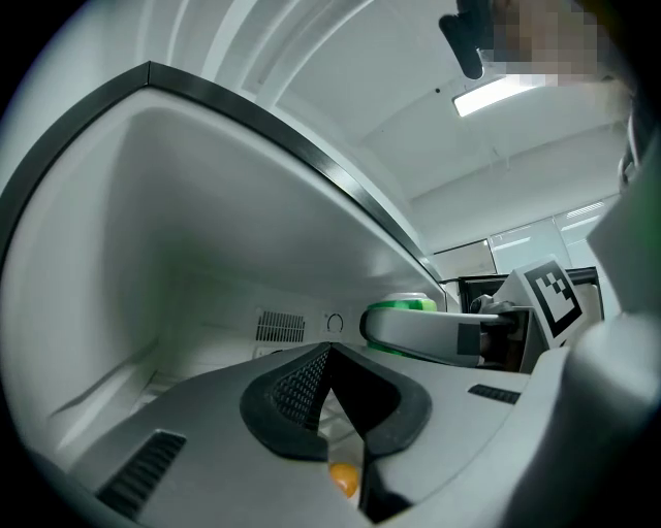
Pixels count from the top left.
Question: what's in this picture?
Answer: A fisheye wrist-cam view of a gripper with black fingers beside a big smooth white surface with a dark edge, with a small round object below the fingers, a black-and-white square tag on the right, and a lit ceiling above.

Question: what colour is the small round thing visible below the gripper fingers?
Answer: Orange

Question: Need to know the nearer one: the point at x=431, y=178 or the vent located at x=278, y=328.
Answer: The vent located at x=278, y=328

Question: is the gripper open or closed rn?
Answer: Looks partly open, with a gap between the fingers

